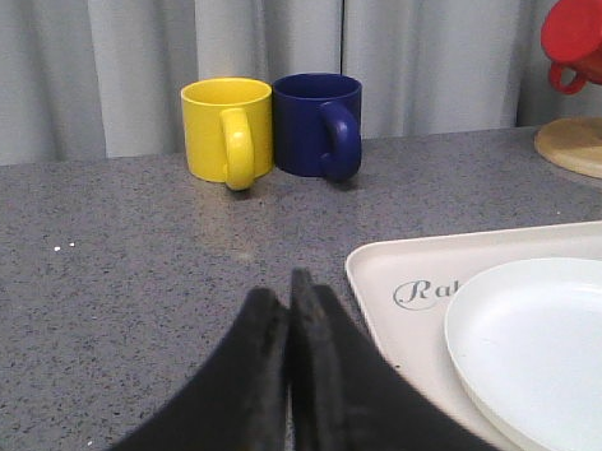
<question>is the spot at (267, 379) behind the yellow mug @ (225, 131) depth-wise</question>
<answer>No</answer>
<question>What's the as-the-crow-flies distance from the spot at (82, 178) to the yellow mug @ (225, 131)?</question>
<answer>16.8cm</answer>
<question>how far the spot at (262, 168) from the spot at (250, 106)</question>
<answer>6.9cm</answer>
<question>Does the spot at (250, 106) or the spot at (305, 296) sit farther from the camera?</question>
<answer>The spot at (250, 106)</answer>
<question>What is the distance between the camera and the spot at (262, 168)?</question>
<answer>60.9cm</answer>
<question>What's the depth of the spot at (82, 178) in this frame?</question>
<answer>61.6cm</answer>
